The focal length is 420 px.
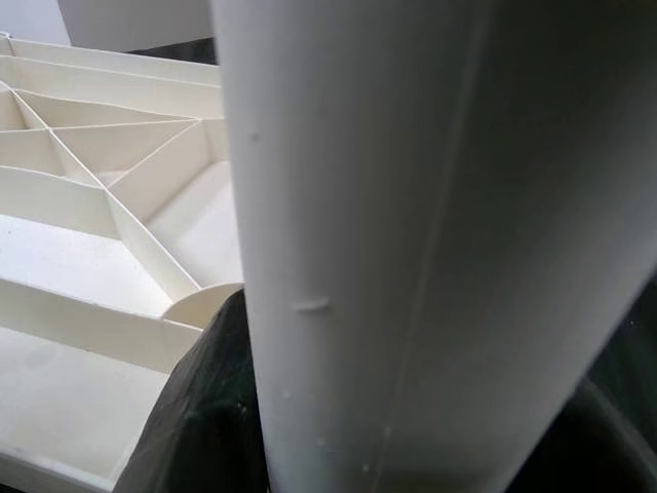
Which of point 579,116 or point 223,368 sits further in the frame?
point 223,368

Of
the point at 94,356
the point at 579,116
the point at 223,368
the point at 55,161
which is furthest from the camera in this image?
the point at 55,161

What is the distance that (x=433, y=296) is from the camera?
1.79 inches

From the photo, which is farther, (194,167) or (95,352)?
(194,167)

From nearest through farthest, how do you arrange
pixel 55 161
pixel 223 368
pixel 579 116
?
pixel 579 116 → pixel 223 368 → pixel 55 161

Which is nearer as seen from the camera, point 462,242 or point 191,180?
point 462,242

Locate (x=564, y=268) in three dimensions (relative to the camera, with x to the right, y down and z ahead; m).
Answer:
(0.026, 0.003, 0.044)

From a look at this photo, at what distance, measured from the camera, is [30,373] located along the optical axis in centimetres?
14.4

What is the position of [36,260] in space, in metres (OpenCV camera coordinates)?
(-0.133, 0.010, 0.189)

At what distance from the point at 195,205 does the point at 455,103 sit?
0.720 feet

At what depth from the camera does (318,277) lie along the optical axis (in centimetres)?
4.8

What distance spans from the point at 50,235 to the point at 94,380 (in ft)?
0.316

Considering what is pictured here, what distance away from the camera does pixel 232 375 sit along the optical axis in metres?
0.060

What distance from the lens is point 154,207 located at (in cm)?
23.1

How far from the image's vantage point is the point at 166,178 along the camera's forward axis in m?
0.240

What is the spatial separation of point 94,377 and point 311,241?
0.446 feet

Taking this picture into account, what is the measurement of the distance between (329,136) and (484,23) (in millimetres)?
16

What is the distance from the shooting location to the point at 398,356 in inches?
1.99

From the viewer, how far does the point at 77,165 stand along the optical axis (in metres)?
0.229

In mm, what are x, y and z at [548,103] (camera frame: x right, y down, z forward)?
(19, -12, 36)

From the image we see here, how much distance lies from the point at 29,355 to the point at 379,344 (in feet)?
0.502

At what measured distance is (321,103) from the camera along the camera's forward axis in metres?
0.040

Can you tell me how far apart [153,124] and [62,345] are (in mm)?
150
